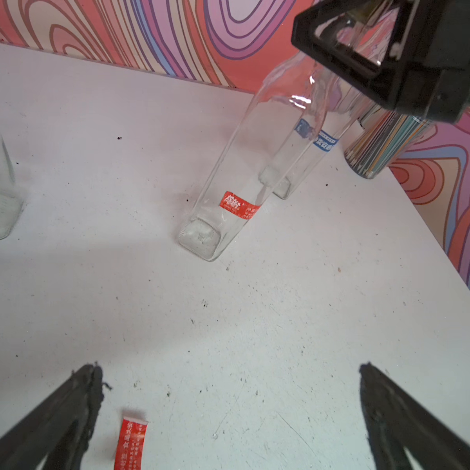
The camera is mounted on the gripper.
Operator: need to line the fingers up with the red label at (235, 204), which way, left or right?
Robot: It's right for the red label at (235, 204).
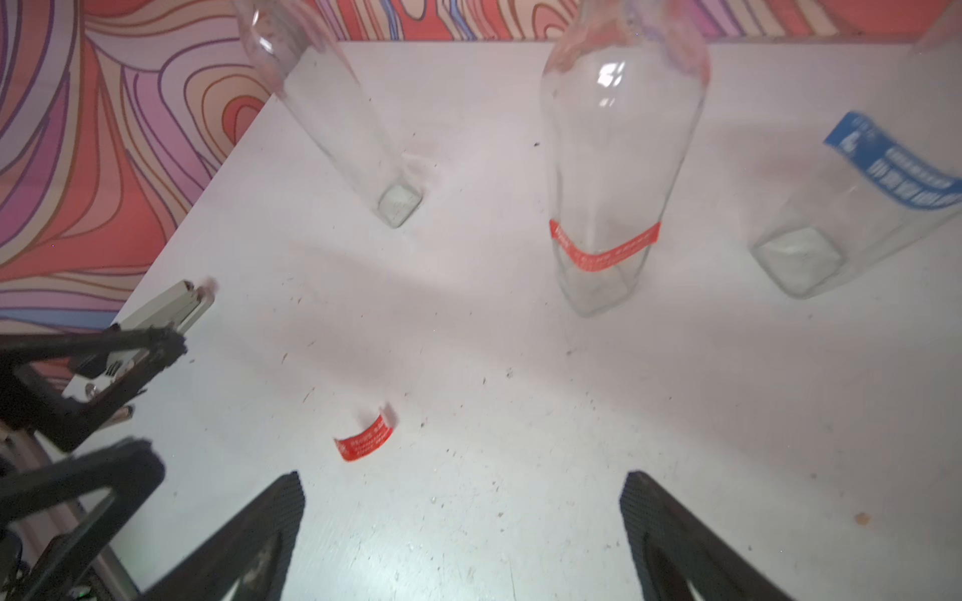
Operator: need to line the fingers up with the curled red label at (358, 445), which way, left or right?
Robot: It's left for the curled red label at (358, 445).
